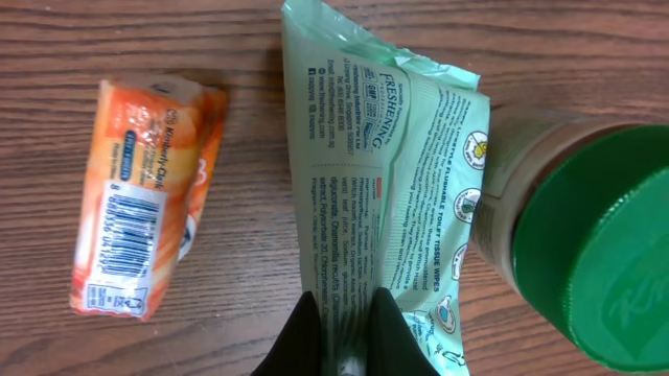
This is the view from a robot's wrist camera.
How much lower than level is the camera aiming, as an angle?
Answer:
70°.
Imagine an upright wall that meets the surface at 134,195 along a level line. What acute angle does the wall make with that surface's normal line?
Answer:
8°.
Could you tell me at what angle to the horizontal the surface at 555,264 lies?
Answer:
84°.
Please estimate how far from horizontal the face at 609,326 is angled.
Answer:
2°.
